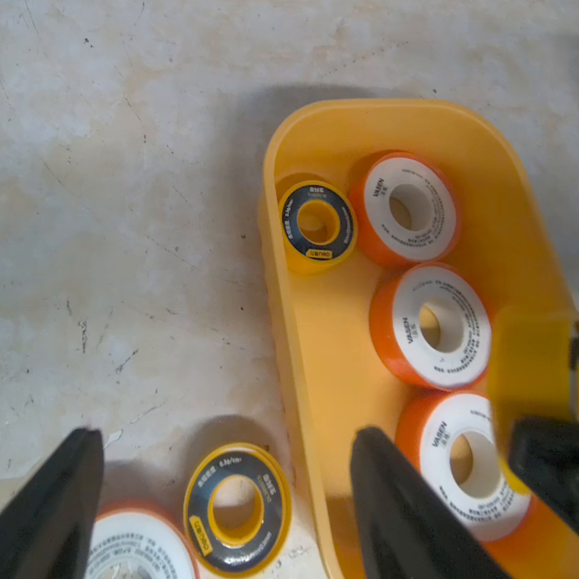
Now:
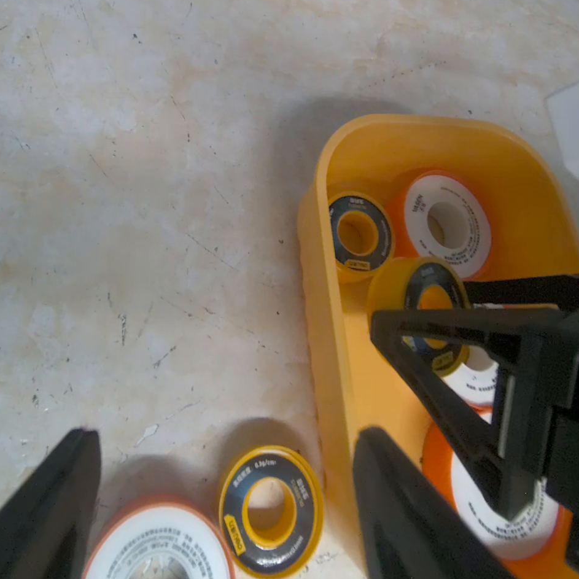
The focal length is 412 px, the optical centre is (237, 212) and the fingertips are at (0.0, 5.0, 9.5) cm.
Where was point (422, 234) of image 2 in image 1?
[384, 218]
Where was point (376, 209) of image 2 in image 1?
[337, 196]
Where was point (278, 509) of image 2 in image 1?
[247, 507]
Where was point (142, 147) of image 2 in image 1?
[98, 152]
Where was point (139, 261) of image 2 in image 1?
[98, 267]
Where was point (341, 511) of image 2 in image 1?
[306, 504]
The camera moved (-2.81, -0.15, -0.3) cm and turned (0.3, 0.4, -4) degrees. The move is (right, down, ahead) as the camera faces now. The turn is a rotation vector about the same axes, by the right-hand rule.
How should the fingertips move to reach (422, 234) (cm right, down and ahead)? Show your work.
Match in image 1: (384, 218)
Lens distortion: small
Corrected for the turn = (384, 218) rotated by (-0.3, -0.4, 4) degrees = (380, 230)
Disparity in x = 380 − 422 = -42 px
Pixels from centre = 380 − 237 = 143 px
Depth = (focal length × move right − pixels from centre × move ahead) / disparity = (412 × (-2.81) − 143 × (-0.3)) / (-42) = (-1157.72 − (-42.9)) / (-42) = -1114.82 / (-42) = 26.5 cm
Right of the camera = (x − centre x) × depth / focal length = (422 − 237) × 26.5 / 412 = 11.9 cm
Down from the camera = (y − centre y) × depth / focal length = (234 − 212) × 26.5 / 412 = 1.4 cm
Offset = (right, down, depth) − fingertips = (11.9, 1.4, 26.5) − (0.0, 5.0, 9.5) = (11.9, -3.6, 17.0) cm
Between the fingers? no
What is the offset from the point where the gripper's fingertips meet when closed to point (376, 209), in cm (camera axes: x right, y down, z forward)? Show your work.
Match in image 1: (337, 196)
Lens distortion: small
Corrected for the turn = (337, 196) rotated by (-0.3, -0.4, 4) degrees = (335, 205)
Disparity in x = 335 − 376 = -41 px
Pixels from centre = 335 − 237 = 98 px
Depth = (focal length × move right − pixels from centre × move ahead) / disparity = (412 × (-2.81) − 98 × (-0.3)) / (-41) = (-1157.72 − (-29.4)) / (-41) = -1128.32 / (-41) = 27.5 cm
Right of the camera = (x − centre x) × depth / focal length = (376 − 237) × 27.5 / 412 = 9.3 cm
Down from the camera = (y − centre y) × depth / focal length = (209 − 212) × 27.5 / 412 = -0.2 cm
Offset = (right, down, depth) − fingertips = (9.3, -0.2, 27.5) − (0.0, 5.0, 9.5) = (9.3, -5.2, 18.0) cm
Between the fingers? no
